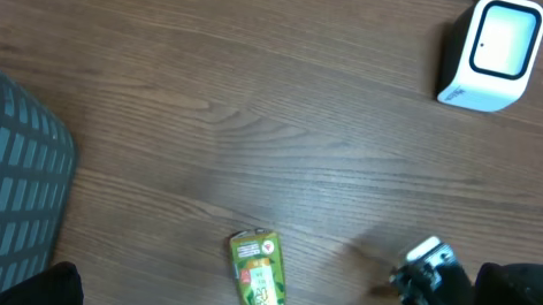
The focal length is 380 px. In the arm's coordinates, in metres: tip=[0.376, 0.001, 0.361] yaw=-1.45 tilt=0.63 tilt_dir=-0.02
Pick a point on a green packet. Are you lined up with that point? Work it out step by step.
Green packet: at (254, 243)
Spot straight below the gripper: (237, 230)
Error right in the picture ≈ 0.019 m
Error up in the picture ≈ -0.012 m
Picture right, in the arm's axes = (cos(yaw), sin(yaw)) = (cos(-1.45), sin(-1.45)) = (0.121, -0.993)
Picture up, in the arm's axes = (-sin(yaw), cos(yaw)) = (0.993, 0.121)
Move = error right × picture right + error up × picture up = 0.019 × (0.121, -0.993) + (-0.012) × (0.993, 0.121) = (-0.010, -0.020) m
Target = tip + move = (0.376, 0.001) + (-0.010, -0.020) = (0.366, -0.019) m
Distance to move = √((-0.010)² + (-0.020)²) = 0.022 m
Lined up (within 0.02 m)? 0.022 ≥ 0.02, so no
